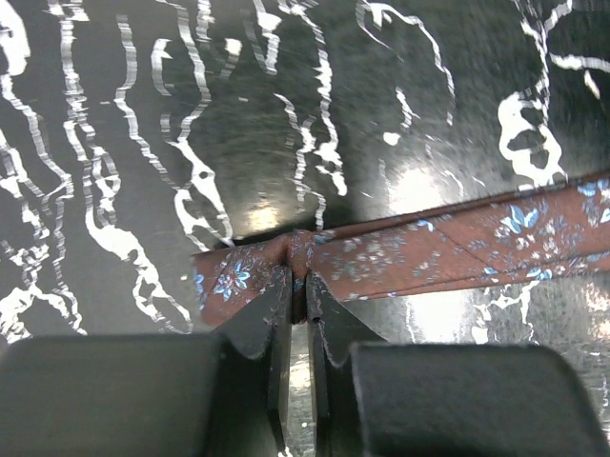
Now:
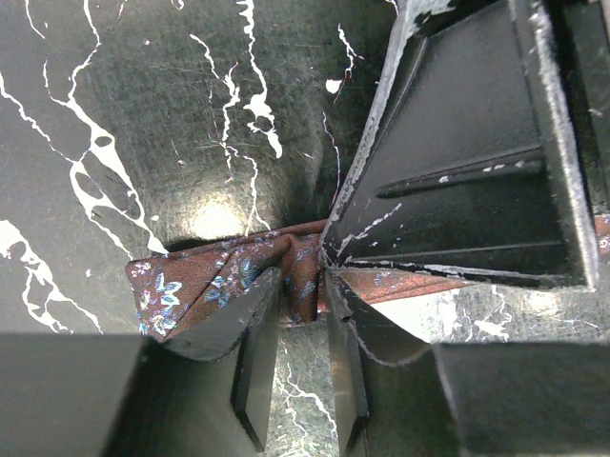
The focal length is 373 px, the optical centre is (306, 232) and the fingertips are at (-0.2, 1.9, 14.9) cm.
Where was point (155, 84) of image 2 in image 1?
[247, 132]
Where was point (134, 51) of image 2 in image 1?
[234, 107]
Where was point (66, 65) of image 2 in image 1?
[179, 116]
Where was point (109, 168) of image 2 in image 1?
[205, 196]
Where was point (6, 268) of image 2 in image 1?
[122, 269]
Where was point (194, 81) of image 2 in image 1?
[277, 130]
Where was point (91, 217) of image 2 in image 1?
[189, 233]
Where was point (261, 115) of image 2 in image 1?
[331, 160]
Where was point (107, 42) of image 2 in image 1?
[214, 99]
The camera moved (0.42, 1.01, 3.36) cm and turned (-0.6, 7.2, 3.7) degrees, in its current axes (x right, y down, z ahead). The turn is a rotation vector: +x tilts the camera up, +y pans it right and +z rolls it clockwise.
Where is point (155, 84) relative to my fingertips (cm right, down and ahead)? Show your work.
Match in image 1: (247, 132)
Lens distortion: small
Without the rotation = (247, 132) rotated by (0.6, -7.2, -3.7) degrees = (191, 130)
Parallax in y = 130 - 84 = 46 px
Pixels from centre = 130 - 232 = -102 px
Depth = (focal length * move down - pixels from centre * move ahead) / parallax = (373 * 1.01 - (-102) * 3.36) / 46 = (376.73 - (-342.72)) / 46 = 719.45 / 46 = 15.6 cm
Right of the camera = (x - centre x) * depth / focal length = (155 - 306) * 15.6 / 373 = -6.3 cm
Down from the camera = (y - centre y) * depth / focal length = (84 - 232) * 15.6 / 373 = -6.2 cm
From the fingertips = (right, down, depth) - fingertips = (-6.3, -6.2, 15.6) - (-0.2, 1.9, 14.9) = (-6.1, -8.1, 0.7) cm
Between the fingers? no
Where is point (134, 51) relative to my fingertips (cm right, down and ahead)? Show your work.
Match in image 1: (234, 107)
Lens distortion: small
Without the rotation = (234, 107) rotated by (0.6, -7.2, -3.7) degrees = (175, 105)
Parallax in y = 105 - 51 = 54 px
Pixels from centre = 105 - 232 = -127 px
Depth = (focal length * move down - pixels from centre * move ahead) / parallax = (373 * 1.01 - (-127) * 3.36) / 54 = (376.73 - (-426.72)) / 54 = 803.45 / 54 = 14.9 cm
Right of the camera = (x - centre x) * depth / focal length = (134 - 306) * 14.9 / 373 = -6.9 cm
Down from the camera = (y - centre y) * depth / focal length = (51 - 232) * 14.9 / 373 = -7.2 cm
From the fingertips = (right, down, depth) - fingertips = (-6.9, -7.2, 14.9) - (-0.2, 1.9, 14.9) = (-6.7, -9.1, 0.0) cm
Between the fingers? no
